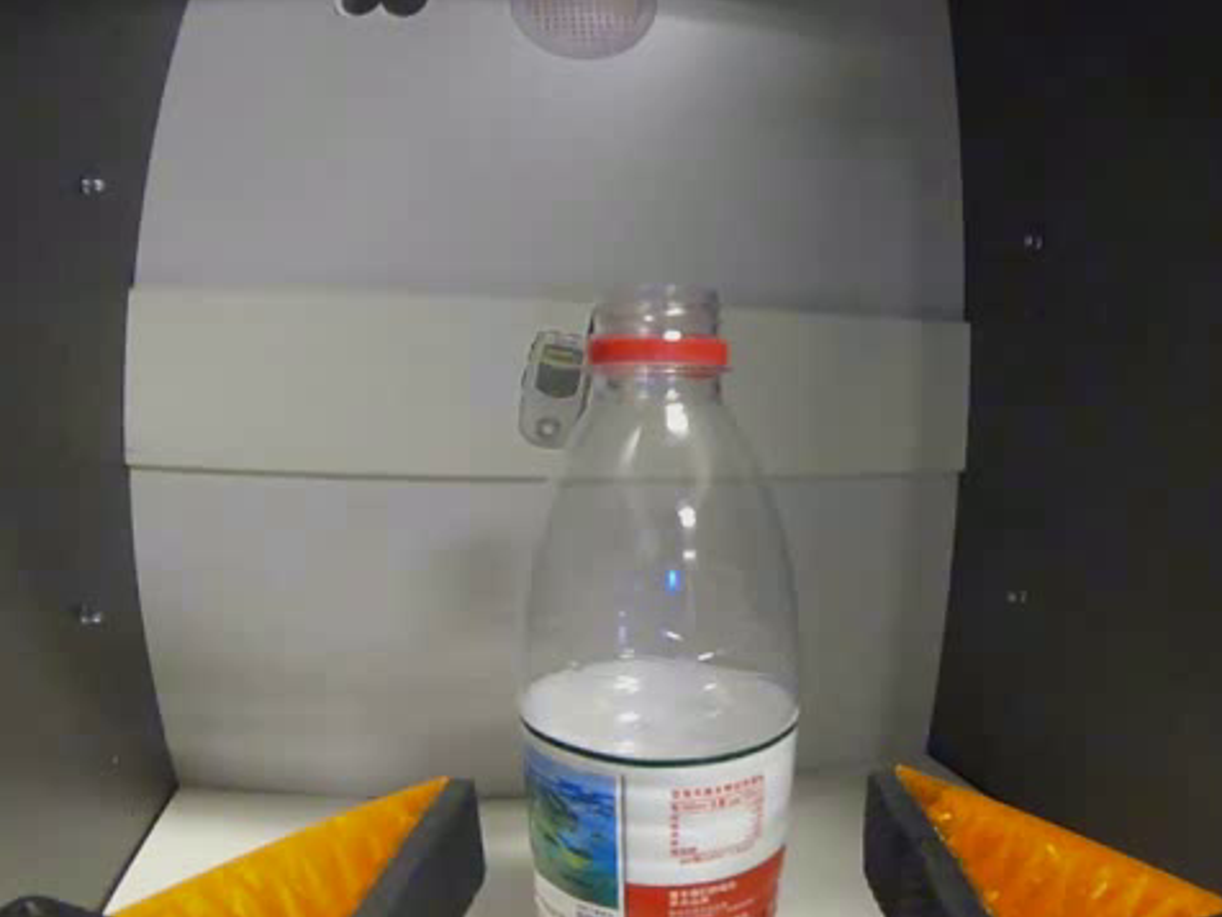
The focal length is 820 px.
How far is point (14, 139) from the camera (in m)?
0.168
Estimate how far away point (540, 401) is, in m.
0.303
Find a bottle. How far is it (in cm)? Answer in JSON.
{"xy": [658, 710], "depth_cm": 15.1}
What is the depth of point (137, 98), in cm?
24.9
